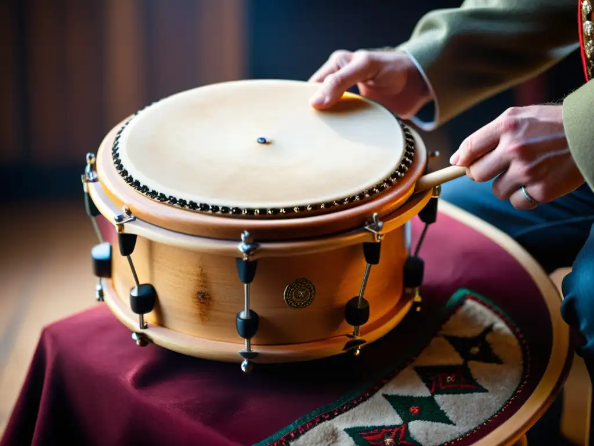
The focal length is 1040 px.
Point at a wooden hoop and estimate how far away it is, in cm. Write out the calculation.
Pixel: (266, 246)
Edges: (97, 208), (409, 220)
Span in the image = √((409 - 97)² + (220 - 208)²) = 312 px
Real span ≈ 31.7 cm
Depth = focal length · real span / span in the image = 1040 · 31.7 / 312 = 105.7 cm
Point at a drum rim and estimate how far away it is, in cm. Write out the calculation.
Pixel: (253, 225)
Edges: (103, 191), (400, 205)
Span in the image = √((400 - 103)² + (205 - 191)²) = 297 px
Real span ≈ 30.3 cm
Depth = focal length · real span / span in the image = 1040 · 30.3 / 297 = 106.1 cm
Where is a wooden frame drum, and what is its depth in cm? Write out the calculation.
Pixel: (256, 254)
Edges: (94, 250), (417, 259)
Span in the image = √((417 - 94)² + (259 - 250)²) = 323 px
Real span ≈ 34.4 cm
Depth = focal length · real span / span in the image = 1040 · 34.4 / 323 = 110.8 cm
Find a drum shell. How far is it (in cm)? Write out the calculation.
Pixel: (220, 290)
Edges: (116, 290), (401, 290)
Span in the image = 401 - 116 = 285 px
Real span ≈ 30.5 cm
Depth = focal length · real span / span in the image = 1040 · 30.5 / 285 = 111.3 cm
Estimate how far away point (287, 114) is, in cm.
122.2
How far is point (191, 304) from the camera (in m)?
1.114
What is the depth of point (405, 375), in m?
1.188
